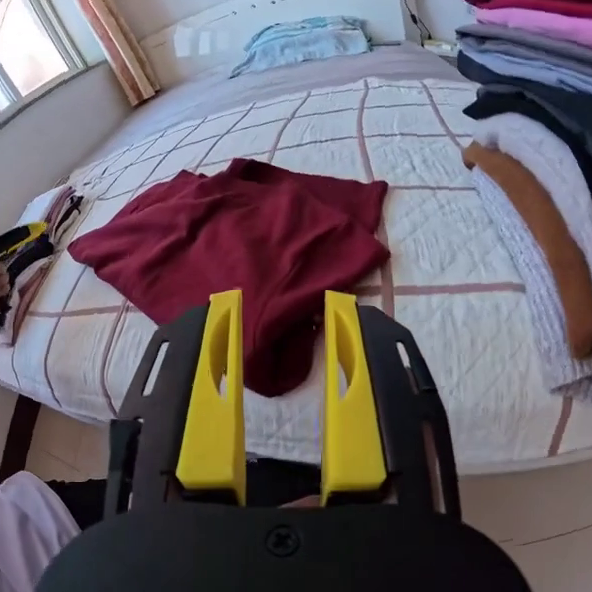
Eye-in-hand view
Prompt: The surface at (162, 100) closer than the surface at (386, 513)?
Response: No

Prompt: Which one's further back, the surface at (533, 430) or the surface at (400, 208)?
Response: The surface at (400, 208)

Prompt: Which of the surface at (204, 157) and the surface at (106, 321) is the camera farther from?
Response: The surface at (204, 157)

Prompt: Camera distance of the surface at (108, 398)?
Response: Approx. 0.370m

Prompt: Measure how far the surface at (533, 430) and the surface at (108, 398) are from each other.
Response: Approx. 0.585m

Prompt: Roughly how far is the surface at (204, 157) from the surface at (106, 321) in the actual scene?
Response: Approx. 0.526m

